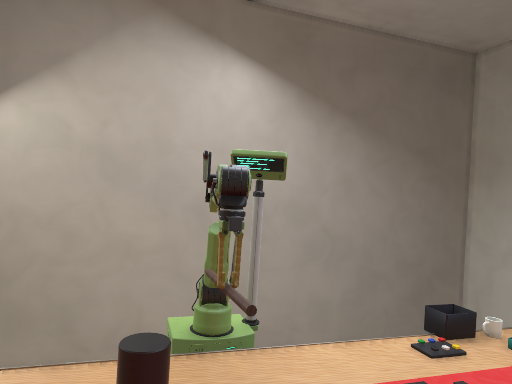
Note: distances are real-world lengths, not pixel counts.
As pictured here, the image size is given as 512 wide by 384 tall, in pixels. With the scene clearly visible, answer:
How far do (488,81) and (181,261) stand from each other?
3.783 metres

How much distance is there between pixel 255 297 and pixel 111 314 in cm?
175.6

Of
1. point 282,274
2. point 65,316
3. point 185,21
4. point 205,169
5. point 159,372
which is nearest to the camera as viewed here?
point 159,372

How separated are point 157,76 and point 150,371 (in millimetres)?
2644

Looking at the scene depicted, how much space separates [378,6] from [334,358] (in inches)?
120.98

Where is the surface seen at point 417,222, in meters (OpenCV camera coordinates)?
(1.750, 0.330, 4.010)

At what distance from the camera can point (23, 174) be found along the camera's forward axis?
2.828 m

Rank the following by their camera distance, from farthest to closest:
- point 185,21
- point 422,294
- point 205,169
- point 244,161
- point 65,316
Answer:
point 422,294 → point 185,21 → point 65,316 → point 244,161 → point 205,169

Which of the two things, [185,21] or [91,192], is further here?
[185,21]

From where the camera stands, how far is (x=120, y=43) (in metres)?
3.033

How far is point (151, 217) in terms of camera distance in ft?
10.270

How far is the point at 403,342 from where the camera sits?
1.767 meters

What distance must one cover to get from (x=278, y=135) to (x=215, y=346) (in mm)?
2255

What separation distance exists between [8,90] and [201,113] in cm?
146.3

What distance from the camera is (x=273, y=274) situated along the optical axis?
3488mm

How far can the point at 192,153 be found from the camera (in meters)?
3.232

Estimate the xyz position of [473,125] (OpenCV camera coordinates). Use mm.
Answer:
(2480, -758, 4220)

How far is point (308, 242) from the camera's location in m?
3.599

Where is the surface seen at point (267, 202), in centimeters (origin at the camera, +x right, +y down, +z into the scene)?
(10.7, 9.8, 345.9)

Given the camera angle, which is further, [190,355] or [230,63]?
[230,63]

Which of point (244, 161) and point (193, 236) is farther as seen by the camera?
point (193, 236)

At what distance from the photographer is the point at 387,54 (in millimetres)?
3857

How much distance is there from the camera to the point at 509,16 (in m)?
3.379
